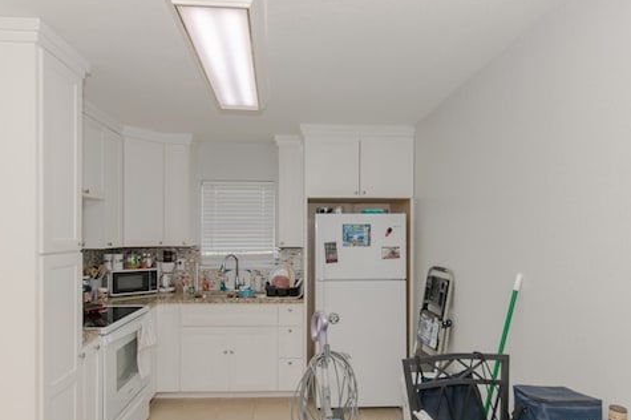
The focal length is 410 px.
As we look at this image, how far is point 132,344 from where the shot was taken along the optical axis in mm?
3051

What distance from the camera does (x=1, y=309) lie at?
184cm

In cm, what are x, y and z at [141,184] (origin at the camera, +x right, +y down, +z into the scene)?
(-165, -24, 389)

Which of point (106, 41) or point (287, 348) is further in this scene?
point (287, 348)

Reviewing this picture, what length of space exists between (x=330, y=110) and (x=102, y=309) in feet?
7.55

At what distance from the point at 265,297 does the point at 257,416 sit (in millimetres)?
1055

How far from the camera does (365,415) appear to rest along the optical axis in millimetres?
3407

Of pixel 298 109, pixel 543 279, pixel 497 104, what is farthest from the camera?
pixel 298 109

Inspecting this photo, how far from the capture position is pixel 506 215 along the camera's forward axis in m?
2.13

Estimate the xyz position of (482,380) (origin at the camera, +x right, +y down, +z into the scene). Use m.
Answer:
(0.72, 0.74, 1.74)

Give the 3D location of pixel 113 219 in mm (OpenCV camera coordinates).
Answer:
(-1774, 93, 3596)

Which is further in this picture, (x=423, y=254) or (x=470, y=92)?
(x=423, y=254)

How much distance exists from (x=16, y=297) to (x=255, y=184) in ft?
9.21

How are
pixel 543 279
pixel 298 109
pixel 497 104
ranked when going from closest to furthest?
pixel 543 279 < pixel 497 104 < pixel 298 109

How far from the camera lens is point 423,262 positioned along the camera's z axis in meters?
3.46

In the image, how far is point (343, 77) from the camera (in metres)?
2.59

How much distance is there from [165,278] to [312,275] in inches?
59.1

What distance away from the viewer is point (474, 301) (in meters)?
2.48

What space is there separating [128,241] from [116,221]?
22cm

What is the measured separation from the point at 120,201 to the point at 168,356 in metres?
1.49

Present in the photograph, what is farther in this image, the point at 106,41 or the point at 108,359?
the point at 108,359

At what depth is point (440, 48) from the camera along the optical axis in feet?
7.19

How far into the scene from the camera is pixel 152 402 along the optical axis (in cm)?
368
